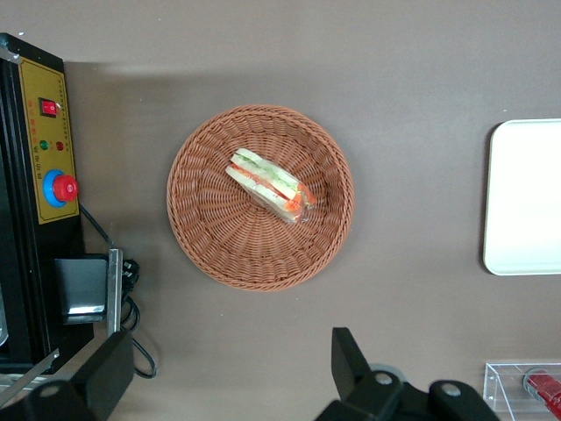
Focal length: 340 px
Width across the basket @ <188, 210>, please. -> 293mm
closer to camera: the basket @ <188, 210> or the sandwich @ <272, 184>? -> the sandwich
